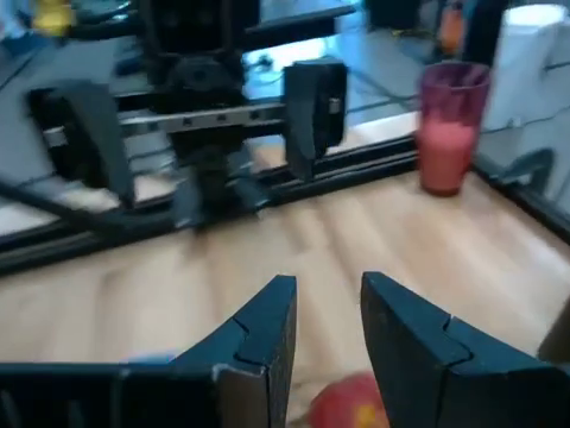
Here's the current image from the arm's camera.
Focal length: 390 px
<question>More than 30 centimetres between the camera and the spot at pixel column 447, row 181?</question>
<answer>yes</answer>
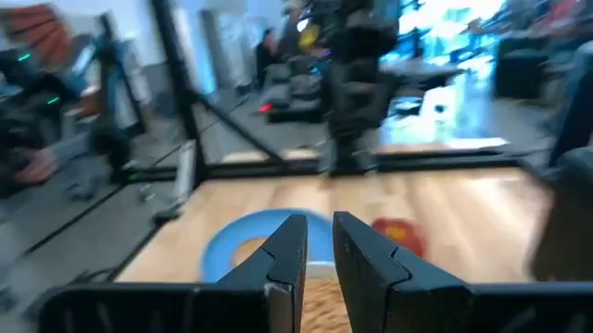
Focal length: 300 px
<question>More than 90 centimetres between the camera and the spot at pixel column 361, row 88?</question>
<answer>no</answer>
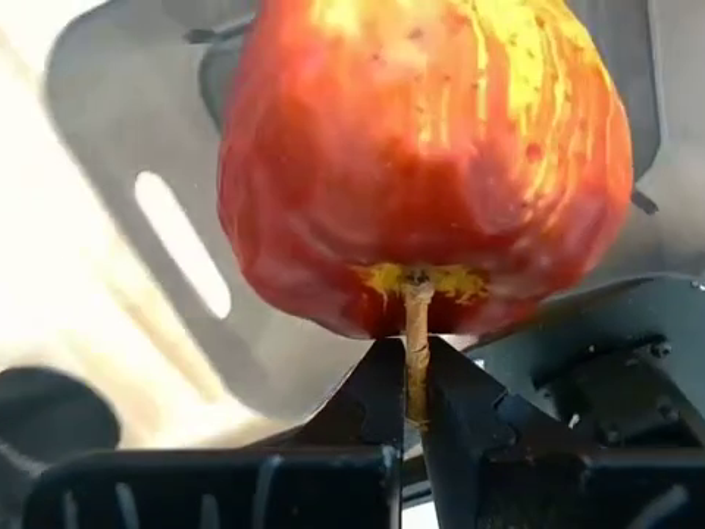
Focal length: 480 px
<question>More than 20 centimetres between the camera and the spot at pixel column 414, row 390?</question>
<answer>no</answer>
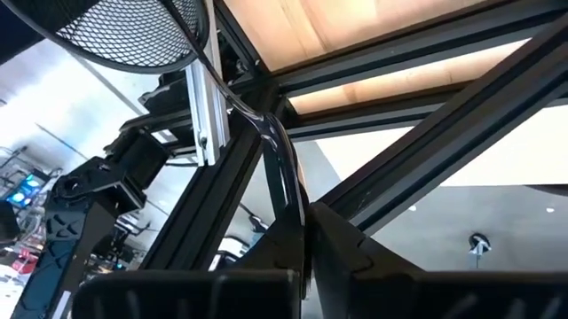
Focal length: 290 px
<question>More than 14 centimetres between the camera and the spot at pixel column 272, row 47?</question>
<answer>yes</answer>
